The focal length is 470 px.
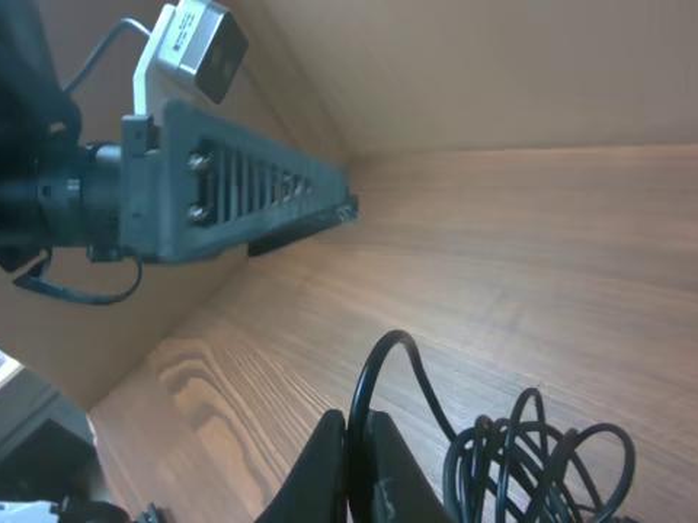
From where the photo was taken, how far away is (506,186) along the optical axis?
0.71m

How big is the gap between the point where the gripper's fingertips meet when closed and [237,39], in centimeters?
22.4

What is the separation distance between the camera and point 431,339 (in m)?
0.56

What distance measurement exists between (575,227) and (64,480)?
2404 mm

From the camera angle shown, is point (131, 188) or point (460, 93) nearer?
point (131, 188)

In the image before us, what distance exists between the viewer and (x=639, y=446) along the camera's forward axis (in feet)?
1.17

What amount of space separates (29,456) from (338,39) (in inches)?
85.64

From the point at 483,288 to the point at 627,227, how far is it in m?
0.17

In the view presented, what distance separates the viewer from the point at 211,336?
33.76 inches

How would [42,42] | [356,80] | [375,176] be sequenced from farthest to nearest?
[375,176], [356,80], [42,42]

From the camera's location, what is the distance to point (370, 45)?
831mm

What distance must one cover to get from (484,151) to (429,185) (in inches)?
4.37

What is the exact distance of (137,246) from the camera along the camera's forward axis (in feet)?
0.63

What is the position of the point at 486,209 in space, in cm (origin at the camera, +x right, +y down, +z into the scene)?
(20.4, -7.6, 69.3)

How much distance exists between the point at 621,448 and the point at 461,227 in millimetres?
386

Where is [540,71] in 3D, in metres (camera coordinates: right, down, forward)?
(0.267, -0.265, 0.647)

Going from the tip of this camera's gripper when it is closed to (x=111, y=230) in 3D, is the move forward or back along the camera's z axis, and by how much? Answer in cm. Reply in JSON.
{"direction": "forward", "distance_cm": 13.6}

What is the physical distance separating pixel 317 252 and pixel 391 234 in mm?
164

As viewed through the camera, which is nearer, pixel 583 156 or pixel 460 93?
pixel 583 156

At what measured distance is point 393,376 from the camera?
549 millimetres

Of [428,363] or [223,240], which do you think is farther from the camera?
[428,363]

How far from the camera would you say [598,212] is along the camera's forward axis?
564mm

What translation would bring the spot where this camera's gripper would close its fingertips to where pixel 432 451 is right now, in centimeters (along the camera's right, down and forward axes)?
(7.8, 14.7, 35.5)

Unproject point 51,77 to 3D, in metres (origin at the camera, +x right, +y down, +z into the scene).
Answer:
(-0.148, -0.092, 0.236)

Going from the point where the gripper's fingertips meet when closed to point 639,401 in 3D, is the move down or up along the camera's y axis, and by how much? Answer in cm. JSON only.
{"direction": "down", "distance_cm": 8.1}

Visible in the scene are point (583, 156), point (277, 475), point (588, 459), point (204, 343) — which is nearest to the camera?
point (588, 459)

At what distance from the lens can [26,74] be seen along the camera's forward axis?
0.22m
